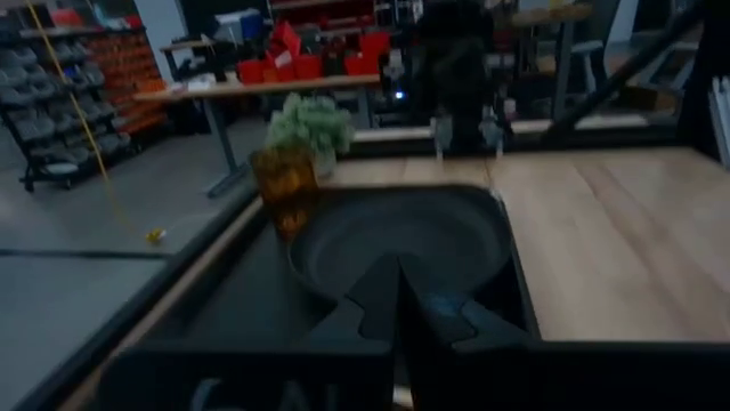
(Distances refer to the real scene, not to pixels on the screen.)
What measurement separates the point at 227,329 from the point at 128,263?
1.982 metres

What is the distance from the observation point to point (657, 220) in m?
0.441

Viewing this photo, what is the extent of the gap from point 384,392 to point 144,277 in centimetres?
213.4

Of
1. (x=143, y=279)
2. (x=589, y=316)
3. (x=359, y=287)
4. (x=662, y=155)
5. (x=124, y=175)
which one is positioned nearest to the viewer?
(x=359, y=287)

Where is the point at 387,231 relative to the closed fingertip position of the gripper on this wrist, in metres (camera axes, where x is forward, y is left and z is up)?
(0.359, -0.014, -0.009)

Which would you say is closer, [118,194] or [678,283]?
[678,283]

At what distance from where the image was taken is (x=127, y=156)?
3.650 m

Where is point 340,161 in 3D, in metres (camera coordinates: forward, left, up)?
(0.723, 0.054, 0.093)

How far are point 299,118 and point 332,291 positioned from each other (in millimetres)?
332

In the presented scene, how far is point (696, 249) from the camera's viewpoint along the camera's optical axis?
0.389m

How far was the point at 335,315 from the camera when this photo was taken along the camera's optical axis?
6.7 cm

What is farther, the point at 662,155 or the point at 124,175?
the point at 124,175

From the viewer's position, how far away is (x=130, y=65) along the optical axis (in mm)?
3829

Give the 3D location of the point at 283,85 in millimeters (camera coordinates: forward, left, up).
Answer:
(1984, 455, 669)

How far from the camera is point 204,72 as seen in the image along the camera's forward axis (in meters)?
2.595

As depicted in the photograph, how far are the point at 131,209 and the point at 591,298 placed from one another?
2.895m

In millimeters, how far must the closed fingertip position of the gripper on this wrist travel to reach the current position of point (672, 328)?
324

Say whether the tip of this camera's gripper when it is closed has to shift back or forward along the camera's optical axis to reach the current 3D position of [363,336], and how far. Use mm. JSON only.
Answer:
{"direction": "back", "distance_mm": 50}

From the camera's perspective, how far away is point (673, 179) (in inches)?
20.45

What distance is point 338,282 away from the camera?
392 millimetres

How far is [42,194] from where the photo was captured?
301.8 centimetres

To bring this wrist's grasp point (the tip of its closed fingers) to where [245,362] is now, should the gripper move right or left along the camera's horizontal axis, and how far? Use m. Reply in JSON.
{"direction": "left", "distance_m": 0.021}

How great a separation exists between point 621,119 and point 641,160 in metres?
0.162

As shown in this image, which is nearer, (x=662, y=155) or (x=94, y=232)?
(x=662, y=155)

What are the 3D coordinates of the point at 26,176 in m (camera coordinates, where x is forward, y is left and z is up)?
(3.111, 2.905, 0.281)

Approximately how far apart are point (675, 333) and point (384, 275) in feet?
1.115

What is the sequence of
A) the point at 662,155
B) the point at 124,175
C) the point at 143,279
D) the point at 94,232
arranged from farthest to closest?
the point at 124,175
the point at 94,232
the point at 143,279
the point at 662,155
